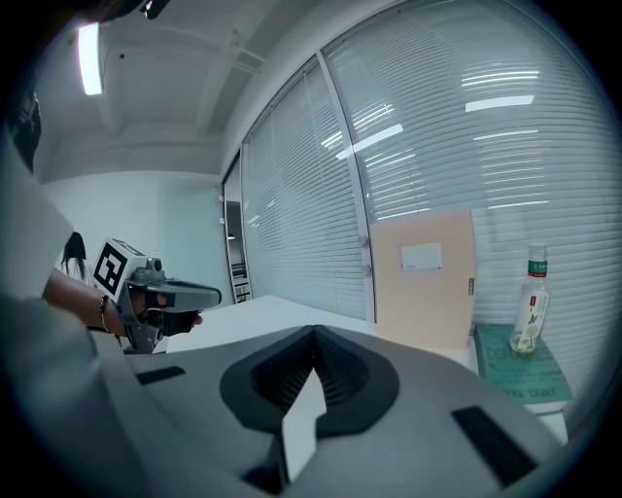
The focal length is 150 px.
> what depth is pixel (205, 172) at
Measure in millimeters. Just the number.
1824
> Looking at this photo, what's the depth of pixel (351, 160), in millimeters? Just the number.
470
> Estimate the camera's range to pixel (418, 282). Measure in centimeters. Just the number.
29.2
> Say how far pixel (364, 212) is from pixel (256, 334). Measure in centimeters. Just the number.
57.0
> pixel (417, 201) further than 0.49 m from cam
no
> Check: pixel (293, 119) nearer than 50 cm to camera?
no
